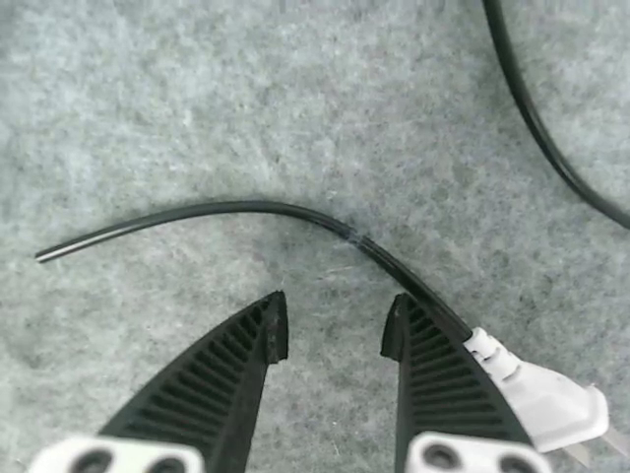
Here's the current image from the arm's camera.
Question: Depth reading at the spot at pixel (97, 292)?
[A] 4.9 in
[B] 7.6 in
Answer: A

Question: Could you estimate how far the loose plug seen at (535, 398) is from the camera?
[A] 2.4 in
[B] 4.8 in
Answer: B

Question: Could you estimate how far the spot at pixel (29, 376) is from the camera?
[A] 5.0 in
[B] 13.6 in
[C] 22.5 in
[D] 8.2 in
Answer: A

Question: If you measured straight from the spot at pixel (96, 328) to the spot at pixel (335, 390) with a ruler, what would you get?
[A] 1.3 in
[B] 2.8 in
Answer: B

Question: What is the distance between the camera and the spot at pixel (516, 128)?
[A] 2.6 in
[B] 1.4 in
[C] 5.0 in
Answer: C

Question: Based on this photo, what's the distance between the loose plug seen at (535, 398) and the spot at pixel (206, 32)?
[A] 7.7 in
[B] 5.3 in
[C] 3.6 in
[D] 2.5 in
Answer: B

